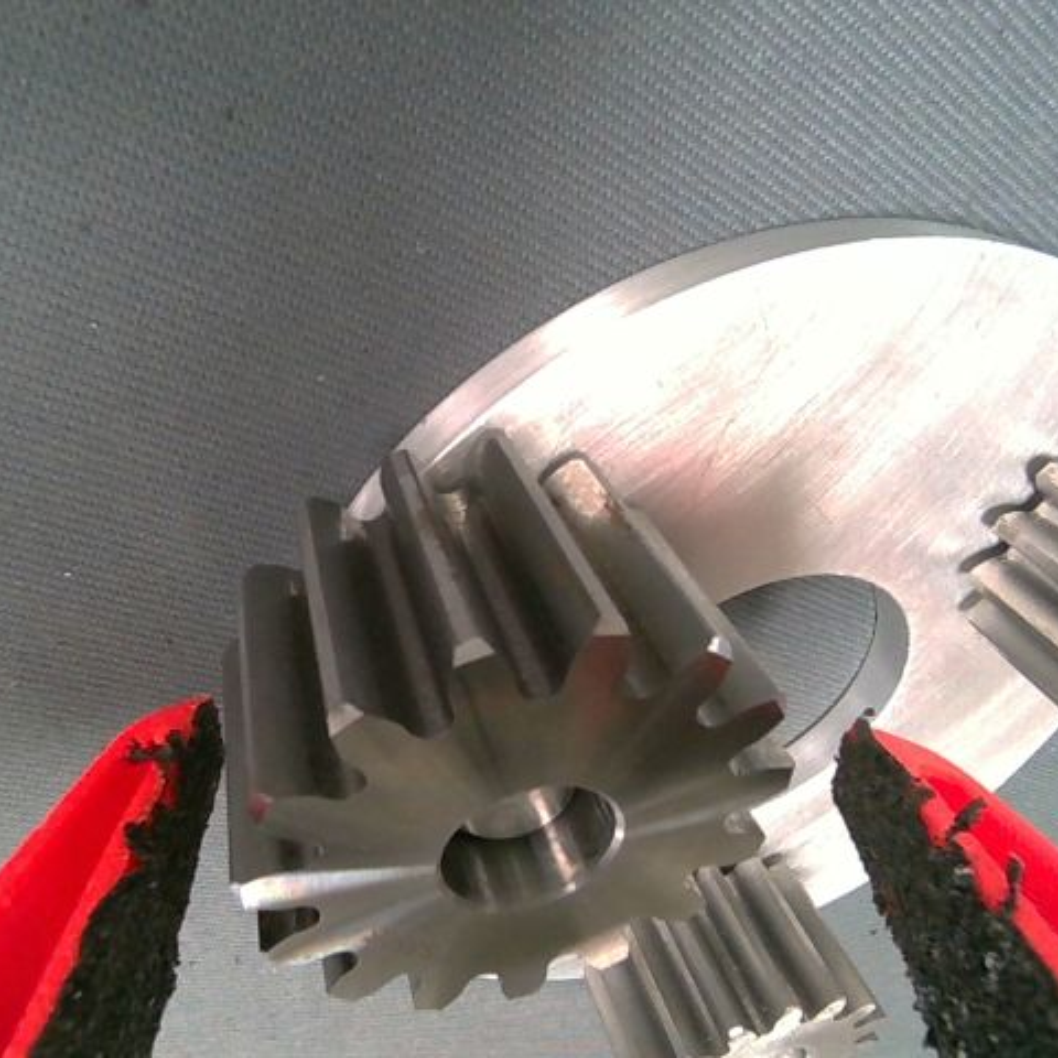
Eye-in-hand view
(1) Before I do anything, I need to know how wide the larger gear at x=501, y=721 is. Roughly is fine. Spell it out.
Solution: Forty-three millimetres.
